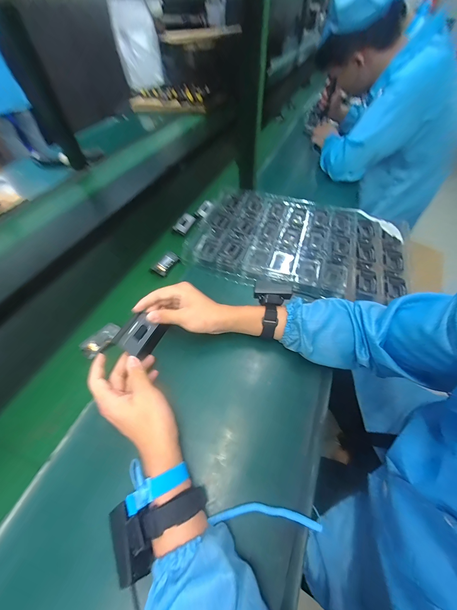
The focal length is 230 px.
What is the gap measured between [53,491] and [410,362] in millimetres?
521

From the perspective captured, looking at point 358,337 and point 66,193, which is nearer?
point 358,337

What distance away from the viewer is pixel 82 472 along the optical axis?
1.100ft

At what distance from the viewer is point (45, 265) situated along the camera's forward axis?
32.98 inches

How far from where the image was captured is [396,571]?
228 mm

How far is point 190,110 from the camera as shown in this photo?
1.255 meters

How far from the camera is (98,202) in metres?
0.920

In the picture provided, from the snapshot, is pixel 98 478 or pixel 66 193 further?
pixel 66 193

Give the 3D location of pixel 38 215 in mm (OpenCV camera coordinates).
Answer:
(-654, -307, 808)

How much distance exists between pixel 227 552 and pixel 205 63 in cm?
172.0

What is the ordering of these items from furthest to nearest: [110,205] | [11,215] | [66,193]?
[110,205], [66,193], [11,215]

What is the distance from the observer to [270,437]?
35.8 cm

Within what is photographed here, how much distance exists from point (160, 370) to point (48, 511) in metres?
0.218

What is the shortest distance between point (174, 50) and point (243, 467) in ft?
6.088

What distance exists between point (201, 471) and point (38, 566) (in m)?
0.209

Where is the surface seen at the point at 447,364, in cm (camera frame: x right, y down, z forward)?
(25.9, 7.0, 27.8)

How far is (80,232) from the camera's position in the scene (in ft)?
3.010

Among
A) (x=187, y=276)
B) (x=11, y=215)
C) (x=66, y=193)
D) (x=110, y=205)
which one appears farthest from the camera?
(x=110, y=205)

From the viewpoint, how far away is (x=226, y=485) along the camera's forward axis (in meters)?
0.322

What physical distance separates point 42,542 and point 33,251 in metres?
0.829

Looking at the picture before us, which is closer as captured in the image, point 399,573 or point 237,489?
point 399,573

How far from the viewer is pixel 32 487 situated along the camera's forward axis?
0.311m

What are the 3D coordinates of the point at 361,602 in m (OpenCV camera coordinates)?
(0.204, 0.455, 0.360)
